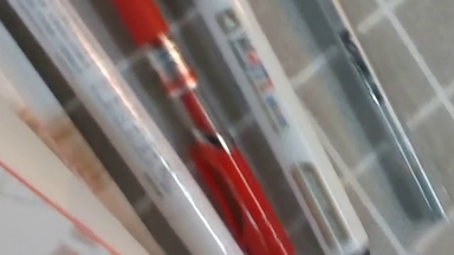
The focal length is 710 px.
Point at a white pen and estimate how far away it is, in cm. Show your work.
Location: (114, 119)
Edge pixels: (102, 128), (139, 101)
Size in pixels = sqrt((139 - 102)**2 + (128 - 101)**2) = 46 px
True size ~ 1.4 cm
Depth = focal length * true size / size in pixels = 710 * 1.4 / 46 = 21.6 cm
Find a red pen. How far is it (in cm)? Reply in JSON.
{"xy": [233, 187], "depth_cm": 24.0}
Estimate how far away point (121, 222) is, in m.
0.23
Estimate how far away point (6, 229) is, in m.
0.20
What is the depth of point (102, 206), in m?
0.21
